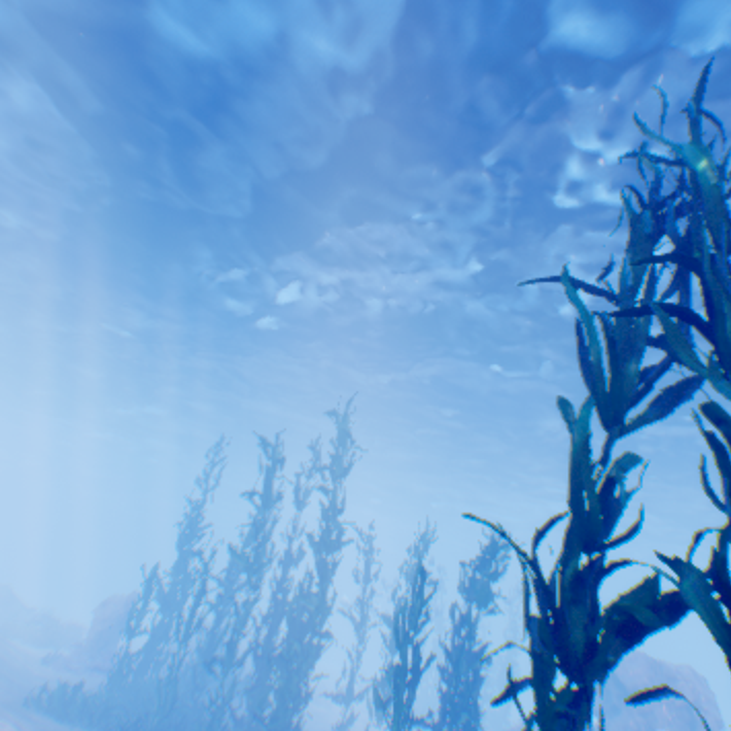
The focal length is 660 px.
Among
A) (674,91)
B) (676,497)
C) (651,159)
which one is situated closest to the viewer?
(651,159)

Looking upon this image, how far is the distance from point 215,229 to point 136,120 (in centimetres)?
454

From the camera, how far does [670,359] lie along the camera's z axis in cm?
466

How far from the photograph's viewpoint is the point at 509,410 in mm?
28212

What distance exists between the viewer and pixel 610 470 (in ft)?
15.3

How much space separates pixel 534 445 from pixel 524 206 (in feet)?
62.9

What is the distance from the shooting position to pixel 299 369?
96.5 feet

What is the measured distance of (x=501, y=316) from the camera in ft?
66.6

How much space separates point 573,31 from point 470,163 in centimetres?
404

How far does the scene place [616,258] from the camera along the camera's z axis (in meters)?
16.0

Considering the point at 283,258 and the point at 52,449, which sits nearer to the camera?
the point at 283,258

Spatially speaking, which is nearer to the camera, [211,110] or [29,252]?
[211,110]

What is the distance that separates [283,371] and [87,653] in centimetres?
1272

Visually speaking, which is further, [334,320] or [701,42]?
[334,320]

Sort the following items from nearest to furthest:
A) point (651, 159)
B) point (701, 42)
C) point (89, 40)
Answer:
point (651, 159) < point (701, 42) < point (89, 40)

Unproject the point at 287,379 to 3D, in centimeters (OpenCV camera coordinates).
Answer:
(-357, 47, 3119)

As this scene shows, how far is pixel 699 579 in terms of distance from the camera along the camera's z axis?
385cm

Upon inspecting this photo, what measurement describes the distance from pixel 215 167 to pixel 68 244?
894 cm

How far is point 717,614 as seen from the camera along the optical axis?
11.9 feet

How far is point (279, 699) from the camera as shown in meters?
13.2

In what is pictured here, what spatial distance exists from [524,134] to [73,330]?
83.4 ft

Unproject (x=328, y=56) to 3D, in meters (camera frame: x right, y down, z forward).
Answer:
(-0.69, -5.94, 12.01)

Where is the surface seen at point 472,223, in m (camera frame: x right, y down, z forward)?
(2.70, -3.61, 16.03)
